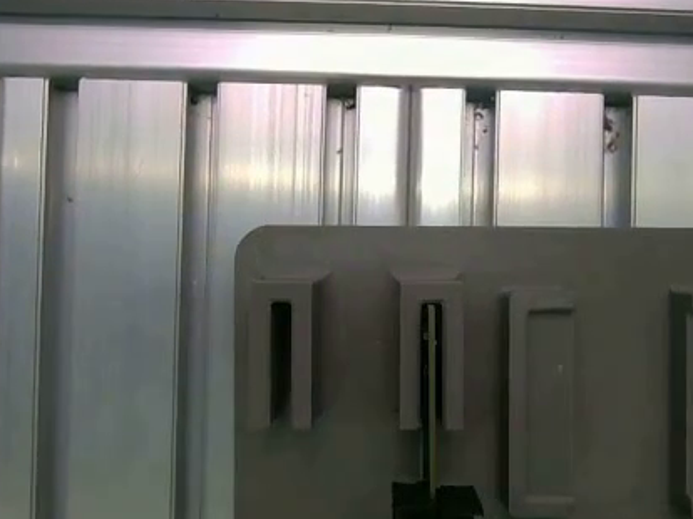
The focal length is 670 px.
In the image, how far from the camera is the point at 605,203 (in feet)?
0.614

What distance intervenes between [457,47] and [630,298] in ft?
0.282

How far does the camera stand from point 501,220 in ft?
0.612

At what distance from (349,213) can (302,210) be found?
0.044ft

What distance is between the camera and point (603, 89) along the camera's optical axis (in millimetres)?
187

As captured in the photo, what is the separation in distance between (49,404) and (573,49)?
0.182 meters

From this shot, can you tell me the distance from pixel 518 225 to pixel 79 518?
0.150 metres

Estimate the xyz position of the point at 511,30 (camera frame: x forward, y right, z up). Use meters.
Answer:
(0.189, 0.048, 0.066)

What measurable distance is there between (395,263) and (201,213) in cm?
5.8

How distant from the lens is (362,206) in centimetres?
18.9

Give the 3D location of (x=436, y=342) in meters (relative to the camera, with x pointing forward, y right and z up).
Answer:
(0.160, 0.022, -0.020)

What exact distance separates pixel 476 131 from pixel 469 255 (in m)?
0.038

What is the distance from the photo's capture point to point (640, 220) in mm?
185

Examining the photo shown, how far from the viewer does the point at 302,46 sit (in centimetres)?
19.1

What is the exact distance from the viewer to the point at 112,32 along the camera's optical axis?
194 millimetres

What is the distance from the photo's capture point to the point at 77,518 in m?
0.193

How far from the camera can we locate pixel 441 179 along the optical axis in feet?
0.619

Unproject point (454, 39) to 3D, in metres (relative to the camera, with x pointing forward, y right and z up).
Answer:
(0.189, 0.031, 0.064)
